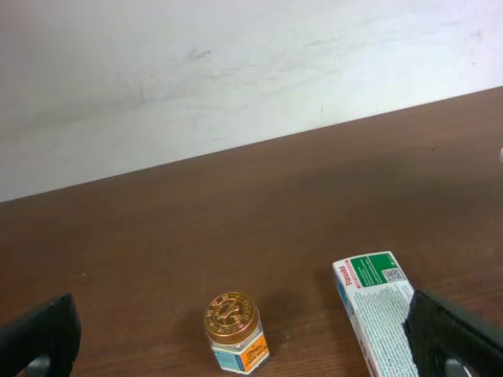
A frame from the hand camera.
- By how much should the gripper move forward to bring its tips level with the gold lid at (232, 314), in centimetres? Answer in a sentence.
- Depth-wise, along the approach, the gold lid at (232, 314) lies in front of the fingers by 10.6 centimetres.
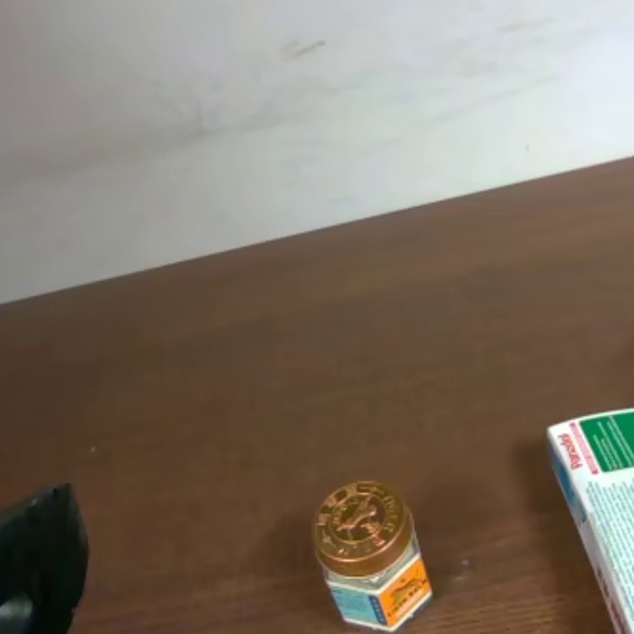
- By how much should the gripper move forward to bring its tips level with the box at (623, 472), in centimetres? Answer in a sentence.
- Depth-wise, along the approach, the box at (623, 472) lies in front of the fingers by 13.2 centimetres.
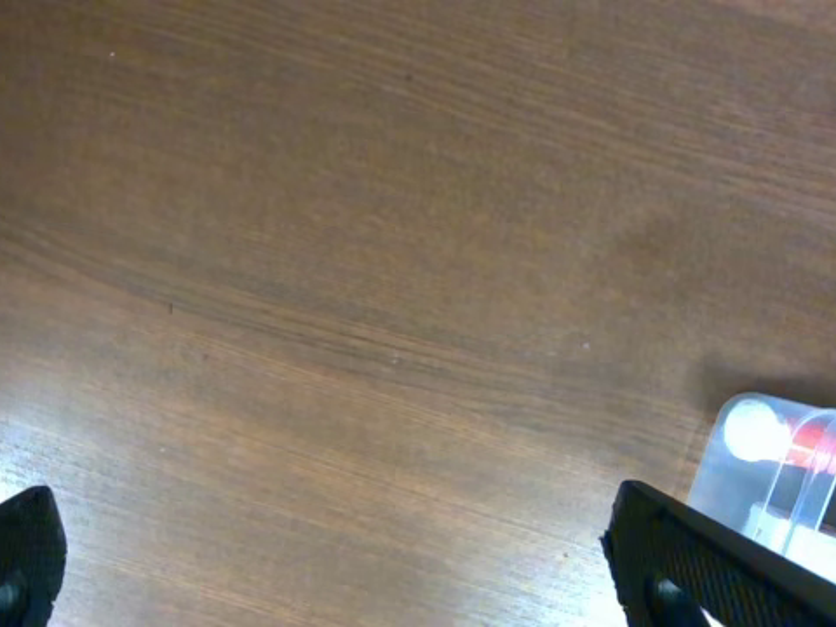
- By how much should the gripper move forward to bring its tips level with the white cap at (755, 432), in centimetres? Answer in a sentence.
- Depth-wise, along the approach, the white cap at (755, 432) lies in front of the fingers by 18.3 centimetres.
